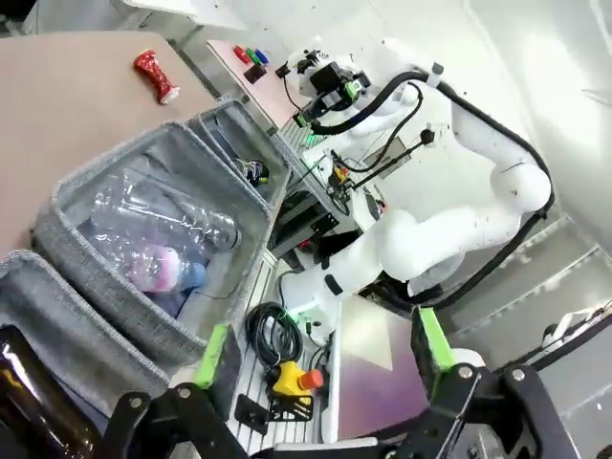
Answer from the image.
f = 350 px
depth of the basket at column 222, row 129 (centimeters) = 78.7
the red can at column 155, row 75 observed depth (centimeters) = 60.4
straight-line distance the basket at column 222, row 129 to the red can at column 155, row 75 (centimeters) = 22.2
